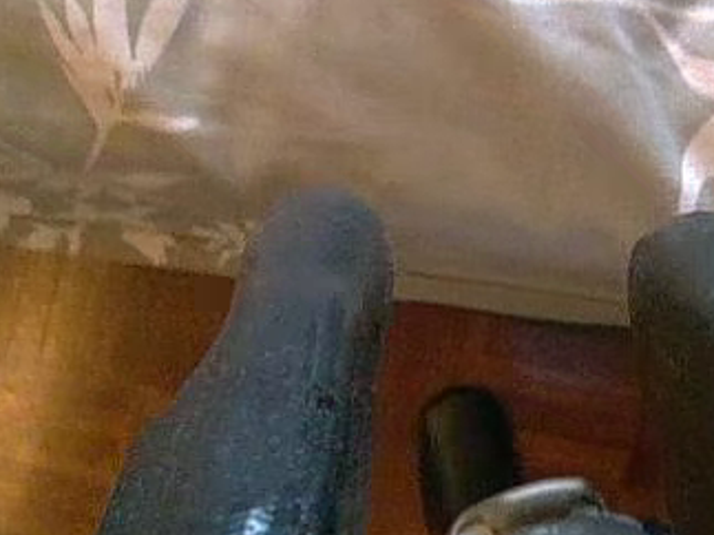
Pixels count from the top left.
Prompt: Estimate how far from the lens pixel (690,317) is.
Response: Approximately 8.1 centimetres.

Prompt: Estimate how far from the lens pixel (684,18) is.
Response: Approximately 23.8 centimetres.

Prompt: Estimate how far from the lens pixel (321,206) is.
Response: Approximately 9.6 centimetres.

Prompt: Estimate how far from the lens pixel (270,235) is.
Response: Approximately 9.2 centimetres.

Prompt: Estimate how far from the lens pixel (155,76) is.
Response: Approximately 26.5 centimetres.

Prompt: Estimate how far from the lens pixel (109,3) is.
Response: Approximately 25.9 centimetres.

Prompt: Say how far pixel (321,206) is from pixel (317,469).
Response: It's about 4.0 centimetres.

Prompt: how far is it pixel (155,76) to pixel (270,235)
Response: Best guess: 18.7 centimetres.

